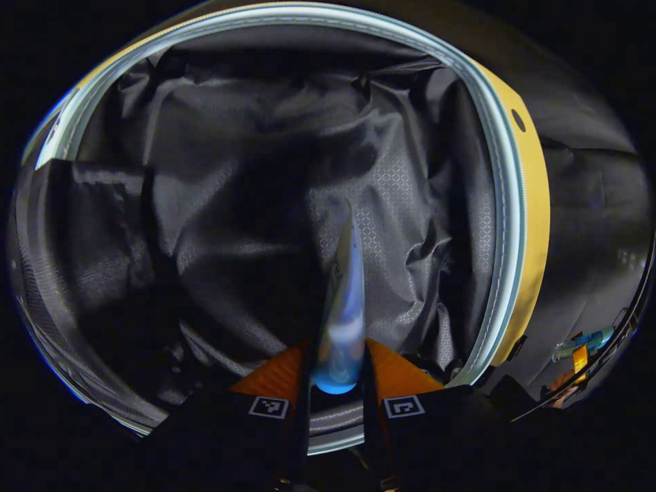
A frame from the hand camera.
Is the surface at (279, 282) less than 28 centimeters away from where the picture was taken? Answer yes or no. Yes
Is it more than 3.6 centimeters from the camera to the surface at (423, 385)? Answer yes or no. Yes
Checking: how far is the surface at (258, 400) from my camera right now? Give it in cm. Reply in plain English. 6.4 centimeters.
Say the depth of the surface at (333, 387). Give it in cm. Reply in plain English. Roughly 10.0 centimeters from the viewpoint.
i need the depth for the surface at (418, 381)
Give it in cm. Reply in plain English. 8.0 centimeters from the camera.
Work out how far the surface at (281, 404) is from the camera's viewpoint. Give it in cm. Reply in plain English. It's about 6.6 centimeters away.
